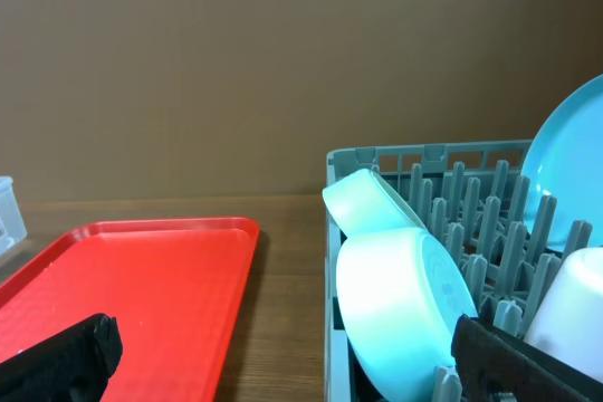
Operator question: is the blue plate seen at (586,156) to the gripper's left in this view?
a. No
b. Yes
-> a
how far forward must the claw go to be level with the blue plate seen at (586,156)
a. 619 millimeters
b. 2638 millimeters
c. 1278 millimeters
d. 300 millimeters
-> d
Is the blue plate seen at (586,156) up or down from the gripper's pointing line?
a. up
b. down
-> b
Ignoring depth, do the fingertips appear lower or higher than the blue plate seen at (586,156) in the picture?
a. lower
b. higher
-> a
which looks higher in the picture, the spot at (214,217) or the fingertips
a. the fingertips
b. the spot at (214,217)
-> b
